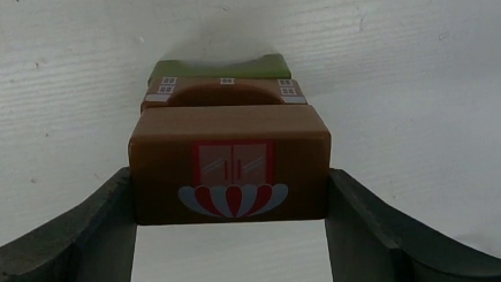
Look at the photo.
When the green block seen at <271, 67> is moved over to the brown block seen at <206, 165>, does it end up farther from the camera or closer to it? closer
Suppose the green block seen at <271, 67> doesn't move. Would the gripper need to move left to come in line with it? no
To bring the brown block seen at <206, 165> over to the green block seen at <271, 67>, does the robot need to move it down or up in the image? up
